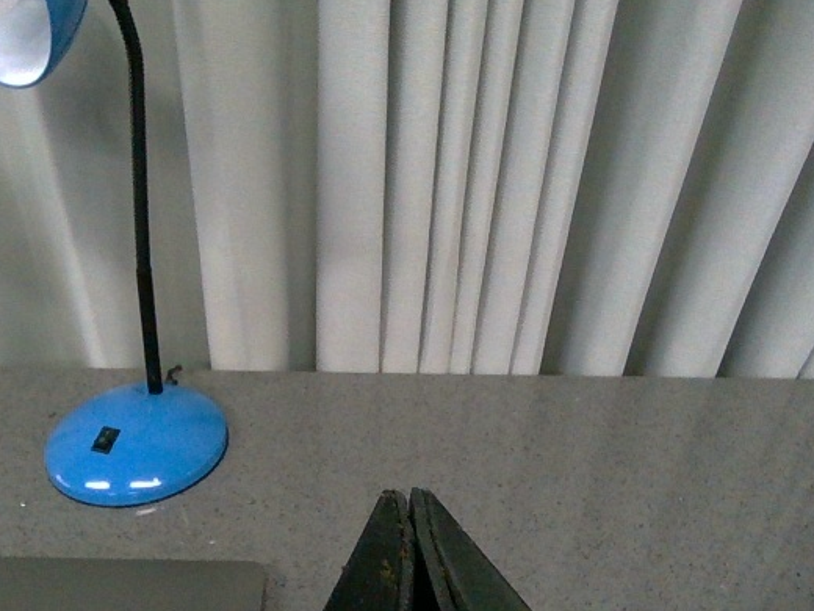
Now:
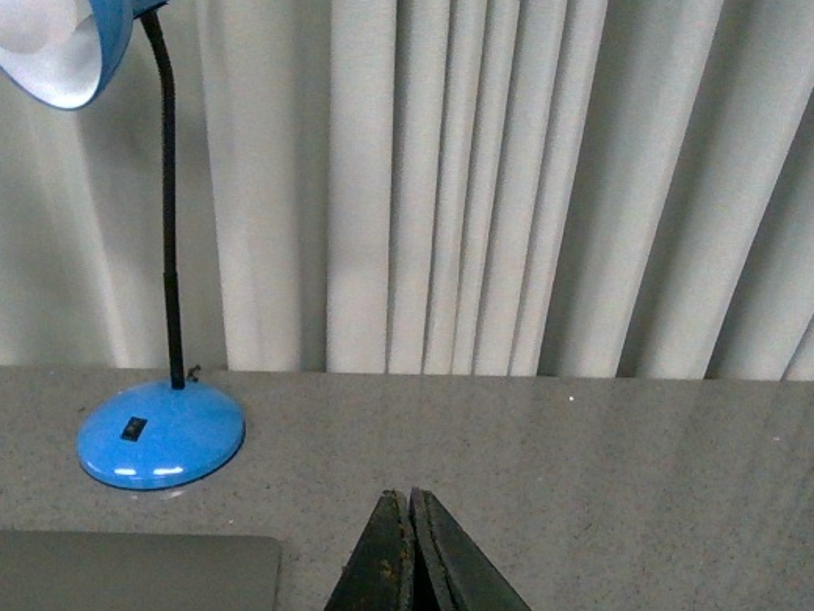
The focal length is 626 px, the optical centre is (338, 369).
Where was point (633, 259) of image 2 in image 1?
[644, 251]
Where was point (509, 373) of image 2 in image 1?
[510, 372]
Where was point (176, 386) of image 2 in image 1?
[153, 390]
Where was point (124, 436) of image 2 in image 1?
[95, 448]
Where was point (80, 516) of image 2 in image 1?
[47, 537]
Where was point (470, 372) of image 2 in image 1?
[469, 370]
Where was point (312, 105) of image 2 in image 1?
[298, 84]
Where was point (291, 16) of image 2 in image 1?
out of view
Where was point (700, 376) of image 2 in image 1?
[712, 375]
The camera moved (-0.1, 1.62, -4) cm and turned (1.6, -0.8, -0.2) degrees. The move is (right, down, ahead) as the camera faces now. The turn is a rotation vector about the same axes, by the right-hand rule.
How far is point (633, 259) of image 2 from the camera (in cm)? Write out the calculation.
Match in image 1: (644, 251)
Lens distortion: small
Corrected for the turn = (644, 251) rotated by (-1.6, 0.8, 0.2) degrees = (654, 269)
Parallax in x = 654 − 633 = 21 px
Pixels from centre = 654 − 338 = 316 px
Depth = (focal length × move right − pixels from centre × move ahead) / parallax = (626 × (-0.1) − 316 × (-4)) / 21 = (-62.6 − (-1264)) / 21 = 1201.4 / 21 = 57.2 cm
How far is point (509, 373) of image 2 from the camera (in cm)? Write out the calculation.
Match in image 1: (510, 372)
Lens distortion: small
Corrected for the turn = (510, 372) rotated by (-1.6, 0.8, 0.2) degrees = (519, 390)
Parallax in y = 390 − 373 = 17 px
Pixels from centre = 390 − 369 = 21 px
Depth = (focal length × move down − pixels from centre × move ahead) / parallax = (626 × 1.62 − 21 × (-4)) / 17 = (1014.12 − (-84)) / 17 = 1098.12 / 17 = 64.6 cm
